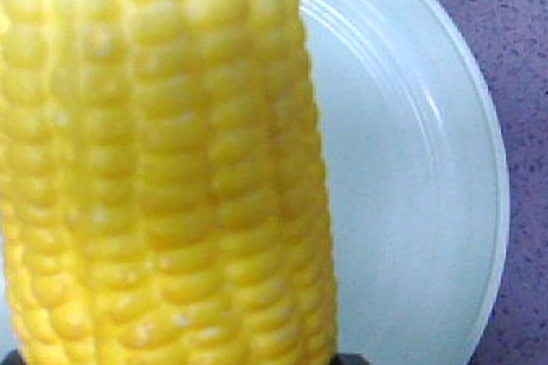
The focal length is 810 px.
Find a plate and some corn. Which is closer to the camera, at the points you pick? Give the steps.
Plate: pixel (411, 130), depth ≈ 26.4 cm
Corn: pixel (159, 176), depth ≈ 9.1 cm
Depths: 9.1 < 26.4
Closer to the camera: corn
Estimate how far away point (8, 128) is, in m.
0.095
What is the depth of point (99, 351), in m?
0.099
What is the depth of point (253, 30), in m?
0.091
